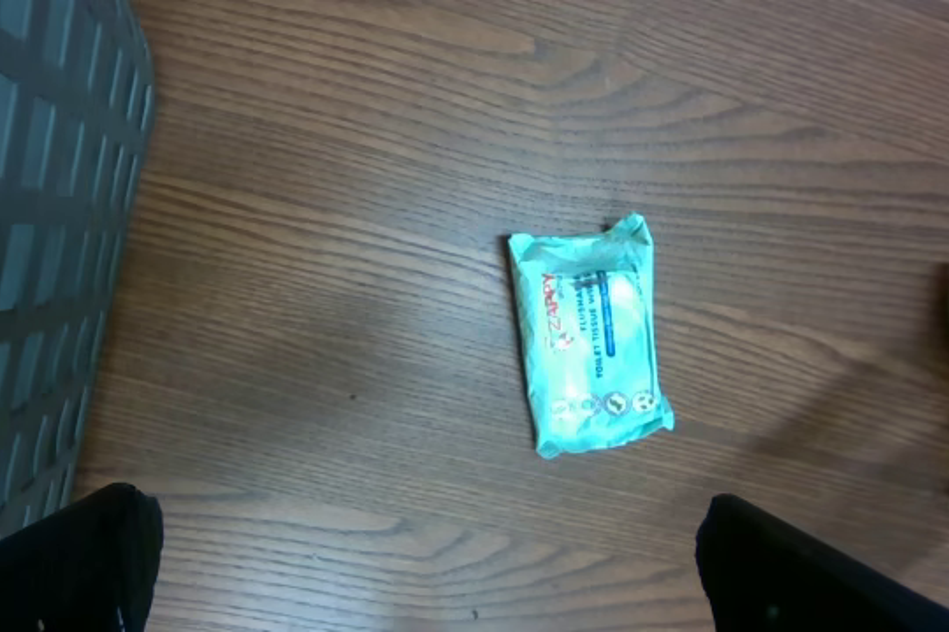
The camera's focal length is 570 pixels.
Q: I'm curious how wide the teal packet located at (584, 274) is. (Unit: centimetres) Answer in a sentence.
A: The span of the teal packet located at (584, 274) from edge to edge is 7 centimetres.
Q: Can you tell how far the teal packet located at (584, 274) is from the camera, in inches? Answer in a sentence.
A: From the viewpoint of this photo, the teal packet located at (584, 274) is 12 inches away.
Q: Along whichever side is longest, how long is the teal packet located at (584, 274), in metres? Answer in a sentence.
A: Tip to tip, the teal packet located at (584, 274) measures about 0.12 metres.
